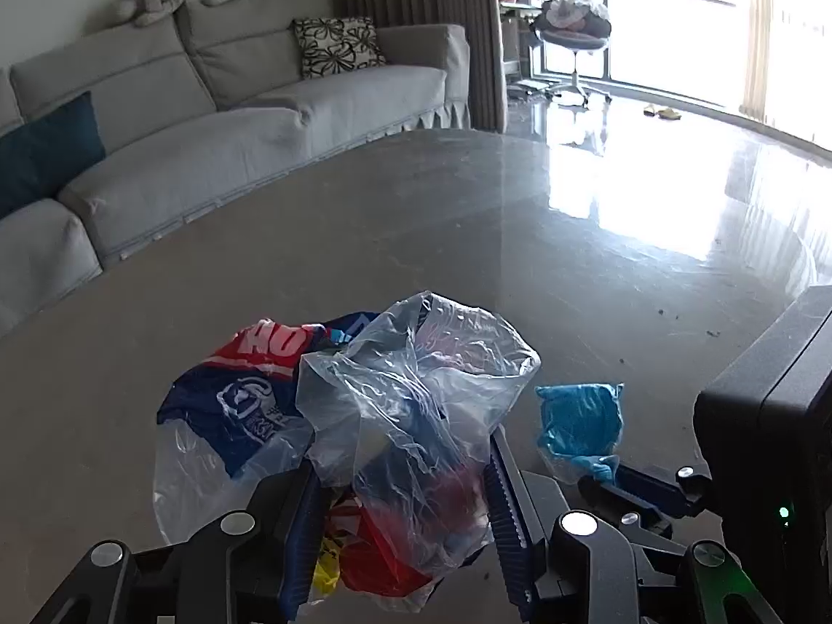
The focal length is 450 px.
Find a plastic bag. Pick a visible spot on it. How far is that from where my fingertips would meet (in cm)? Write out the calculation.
Where the fingertips would meet: at (402, 450), depth ~ 13.1 cm
Plastic bag: at (403, 410), depth ~ 10.2 cm
Ahead = object depth - fingertip depth = 10.2 - 13.1 = -2.9 cm
Right of the fingertips ~ 0.0 cm
Down from the fingertips ~ -1.7 cm
Straight-line distance = sqrt(ahead**2 + right**2 + down**2) = sqrt((-2.9)**2 + 0.0**2 + (-1.7)**2) = 3.4 cm
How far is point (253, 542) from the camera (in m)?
0.072
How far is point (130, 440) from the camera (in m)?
0.260
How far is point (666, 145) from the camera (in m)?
1.958
